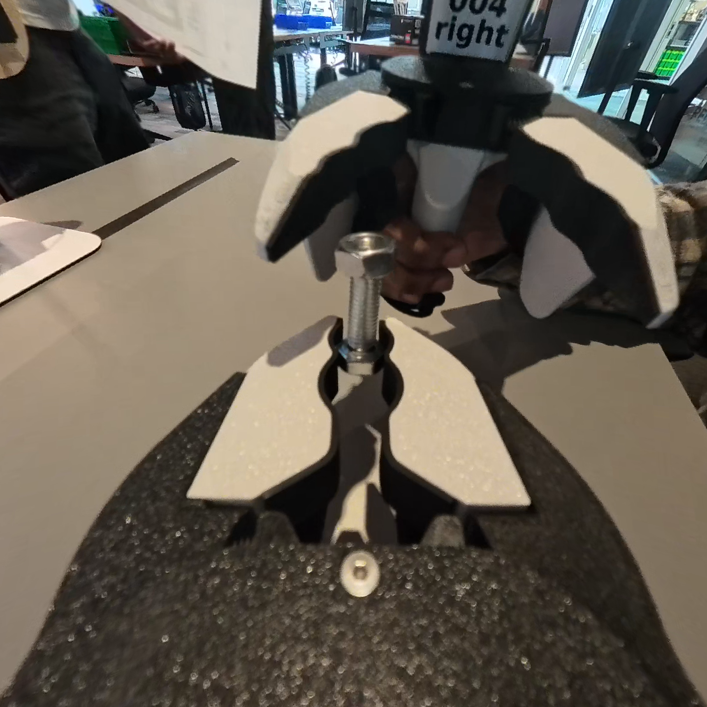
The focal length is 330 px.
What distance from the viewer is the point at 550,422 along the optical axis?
229mm

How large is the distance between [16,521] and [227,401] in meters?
0.188

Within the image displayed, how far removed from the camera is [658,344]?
0.923 ft

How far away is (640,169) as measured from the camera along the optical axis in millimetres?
93

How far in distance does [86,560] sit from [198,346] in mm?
234

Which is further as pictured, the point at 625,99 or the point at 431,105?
the point at 625,99

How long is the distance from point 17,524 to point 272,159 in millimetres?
604

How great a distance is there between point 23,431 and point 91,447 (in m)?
0.047

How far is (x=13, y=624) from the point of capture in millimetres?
153

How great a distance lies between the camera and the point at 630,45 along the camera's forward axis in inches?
45.63

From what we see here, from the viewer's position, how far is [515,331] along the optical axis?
293 millimetres

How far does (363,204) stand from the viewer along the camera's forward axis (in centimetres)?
14.1

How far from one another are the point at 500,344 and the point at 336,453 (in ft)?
0.814

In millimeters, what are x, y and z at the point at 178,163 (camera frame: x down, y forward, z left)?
(-324, 564, 296)

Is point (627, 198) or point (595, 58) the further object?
point (595, 58)

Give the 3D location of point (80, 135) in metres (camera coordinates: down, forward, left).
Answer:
(-0.623, 0.954, 0.773)

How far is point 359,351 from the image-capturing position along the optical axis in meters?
0.111

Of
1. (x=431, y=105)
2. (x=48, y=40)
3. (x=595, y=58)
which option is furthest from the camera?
(x=595, y=58)

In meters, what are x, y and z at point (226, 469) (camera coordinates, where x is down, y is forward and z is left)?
(0.024, 0.070, 0.026)

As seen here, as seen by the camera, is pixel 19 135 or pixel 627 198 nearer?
pixel 627 198

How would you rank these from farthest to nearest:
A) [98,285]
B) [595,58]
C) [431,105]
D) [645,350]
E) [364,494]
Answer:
1. [595,58]
2. [98,285]
3. [645,350]
4. [364,494]
5. [431,105]

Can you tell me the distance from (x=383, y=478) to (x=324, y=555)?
0.027 meters

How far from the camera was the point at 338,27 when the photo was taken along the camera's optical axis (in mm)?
3739
